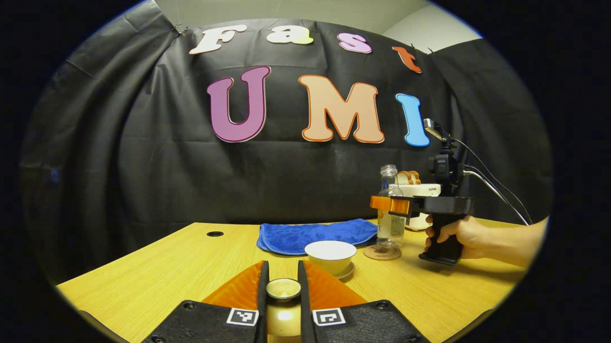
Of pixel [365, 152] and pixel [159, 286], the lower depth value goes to pixel [159, 286].
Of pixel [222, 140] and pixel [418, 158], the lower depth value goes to pixel [222, 140].
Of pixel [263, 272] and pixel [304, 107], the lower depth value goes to pixel [263, 272].
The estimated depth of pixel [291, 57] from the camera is 661 mm.
